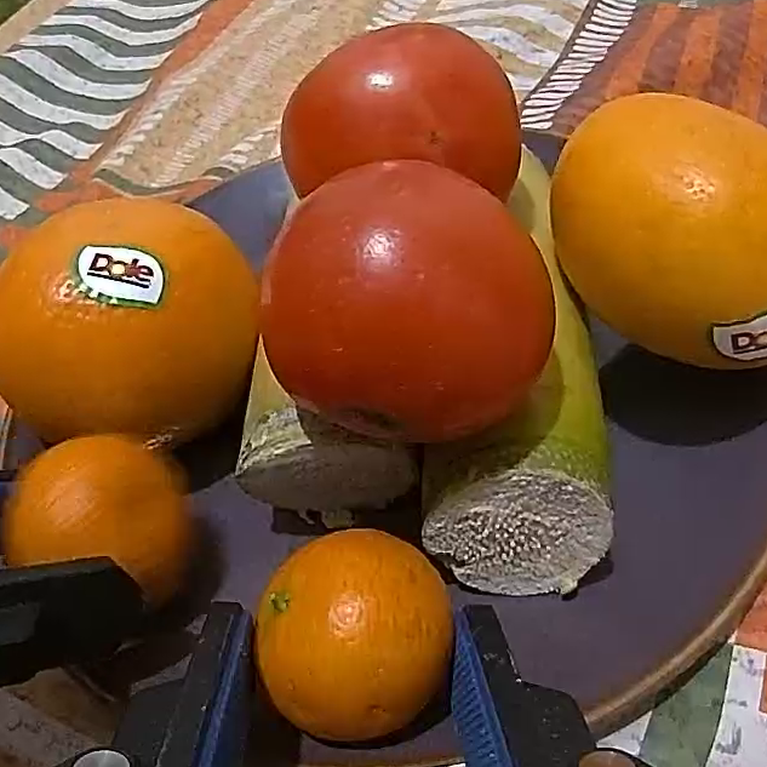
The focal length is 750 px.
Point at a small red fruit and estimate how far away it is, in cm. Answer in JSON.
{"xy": [402, 292], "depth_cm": 10.1}
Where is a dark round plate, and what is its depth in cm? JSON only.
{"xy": [713, 451], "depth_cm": 13.8}
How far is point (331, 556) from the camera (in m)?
0.115
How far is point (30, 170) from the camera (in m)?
0.301
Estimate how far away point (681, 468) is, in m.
0.139
